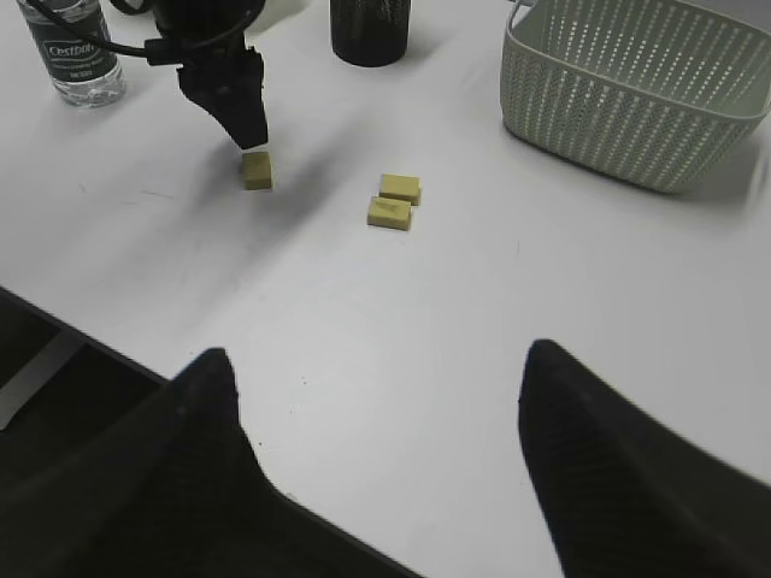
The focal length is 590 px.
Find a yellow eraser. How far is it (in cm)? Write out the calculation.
Location: (389, 213)
Endpoints: (369, 210), (410, 216)
Span in the image = sqrt((410 - 369)^2 + (216 - 210)^2) = 41 px
True span ≈ 3.1 cm
Depth = focal length * true span / span in the image = 590 * 3.1 / 41 = 44.6 cm
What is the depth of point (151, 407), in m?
0.09
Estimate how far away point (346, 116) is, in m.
0.53
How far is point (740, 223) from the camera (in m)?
0.47
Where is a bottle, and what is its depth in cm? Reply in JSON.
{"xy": [87, 75], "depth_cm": 49.9}
